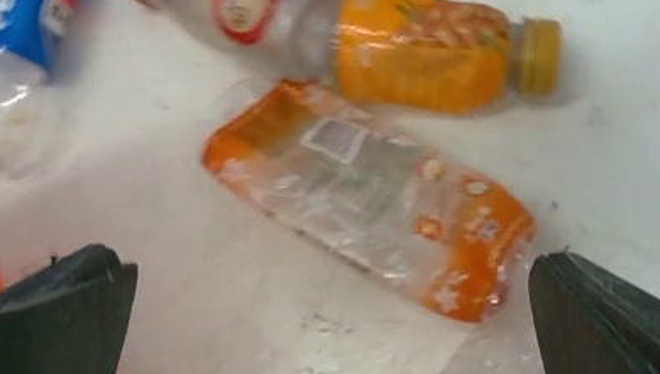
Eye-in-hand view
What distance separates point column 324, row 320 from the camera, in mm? 394mm
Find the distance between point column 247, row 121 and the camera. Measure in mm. 398mm
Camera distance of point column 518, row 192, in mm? 389mm
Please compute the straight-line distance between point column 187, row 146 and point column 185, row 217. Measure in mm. 45mm
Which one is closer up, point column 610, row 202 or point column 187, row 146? point column 610, row 202
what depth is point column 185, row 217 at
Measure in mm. 432mm
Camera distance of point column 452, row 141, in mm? 406mm
